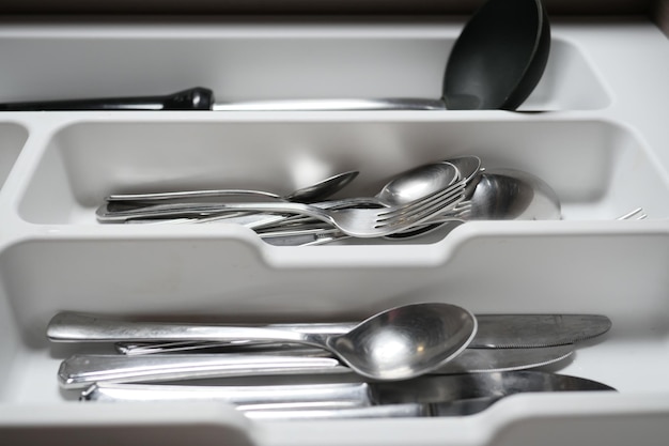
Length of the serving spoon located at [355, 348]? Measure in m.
Maybe 0.185 metres.

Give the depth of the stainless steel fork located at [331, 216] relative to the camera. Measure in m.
Looks like 0.460 metres.

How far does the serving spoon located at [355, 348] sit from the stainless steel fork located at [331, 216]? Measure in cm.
Somewhere around 8.1 centimetres.

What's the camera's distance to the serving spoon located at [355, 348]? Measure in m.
0.404 metres.

